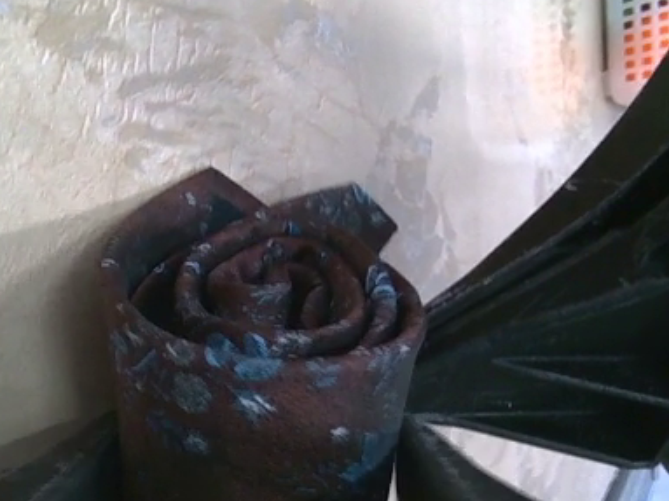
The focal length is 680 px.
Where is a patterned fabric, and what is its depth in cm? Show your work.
Location: (266, 336)
Endpoints: (123, 452), (401, 424)
Apparent size = √((401 − 123)² + (452 − 424)²) = 279 px
Actual size ≈ 5.1 cm
Distance from the camera = focal length × actual size ÷ apparent size = 680 × 5.1 ÷ 279 = 12.4 cm
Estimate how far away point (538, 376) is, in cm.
16.7
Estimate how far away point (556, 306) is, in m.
0.153
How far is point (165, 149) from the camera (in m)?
0.162
